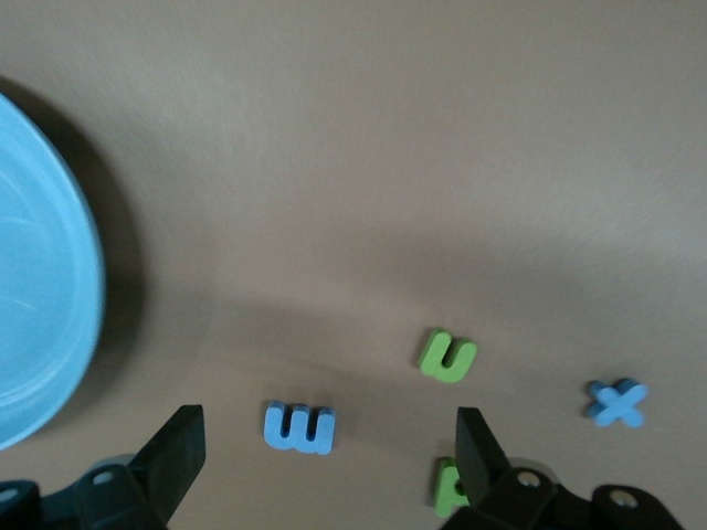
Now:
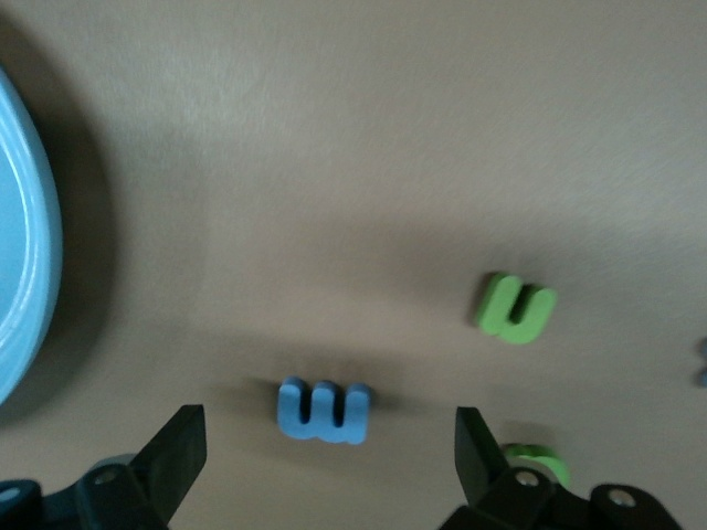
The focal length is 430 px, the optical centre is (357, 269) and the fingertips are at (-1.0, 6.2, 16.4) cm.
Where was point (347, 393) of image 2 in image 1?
[318, 414]
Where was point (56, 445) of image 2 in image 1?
[85, 450]
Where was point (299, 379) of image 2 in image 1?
[283, 402]
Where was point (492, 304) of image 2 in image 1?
[429, 352]
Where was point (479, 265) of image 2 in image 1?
[423, 321]
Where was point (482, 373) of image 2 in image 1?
[421, 403]
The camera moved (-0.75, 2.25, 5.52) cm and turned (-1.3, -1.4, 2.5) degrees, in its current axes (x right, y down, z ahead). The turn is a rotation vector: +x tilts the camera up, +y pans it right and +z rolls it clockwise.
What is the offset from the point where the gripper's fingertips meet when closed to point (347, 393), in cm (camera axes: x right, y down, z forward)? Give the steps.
Match in image 1: (318, 414)
Lens distortion: small
Corrected for the turn = (318, 414) rotated by (1.3, 1.4, -2.5) degrees = (335, 404)
Shift in x = 335 - 347 = -12 px
Pixels from centre = 335 - 357 = -22 px
Depth = (focal length * move right - pixels from centre * move ahead) / shift = (430 * (-0.75) - (-22) * 5.52) / (-12) = (-322.5 - (-121.44)) / (-12) = -201.06 / (-12) = 16.8 cm
Right of the camera = (x - centre x) * depth / focal length = (347 - 357) * 16.8 / 430 = -0.4 cm
Down from the camera = (y - centre y) * depth / focal length = (393 - 269) * 16.8 / 430 = 4.8 cm
From the fingertips = (right, down, depth) - fingertips = (-0.4, 4.8, 16.8) - (-1.0, 6.2, 16.4) = (0.6, -1.4, 0.4) cm
Between the fingers? maybe
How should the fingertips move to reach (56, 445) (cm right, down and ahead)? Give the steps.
Match in image 1: (85, 450)
Lens distortion: small
Corrected for the turn = (85, 450) rotated by (1.3, 1.4, -2.5) degrees = (110, 447)
Shift in x = 110 - 56 = 54 px
Pixels from centre = 110 - 357 = -247 px
Depth = (focal length * move right - pixels from centre * move ahead) / shift = (430 * (-0.75) - (-247) * 5.52) / 54 = (-322.5 - (-1363.44)) / 54 = 1040.94 / 54 = 19.3 cm
Right of the camera = (x - centre x) * depth / focal length = (56 - 357) * 19.3 / 430 = -13.5 cm
Down from the camera = (y - centre y) * depth / focal length = (445 - 269) * 19.3 / 430 = 7.9 cm
From the fingertips = (right, down, depth) - fingertips = (-13.5, 7.9, 19.3) - (-1.0, 6.2, 16.4) = (-12.5, 1.7, 2.9) cm
Between the fingers? no
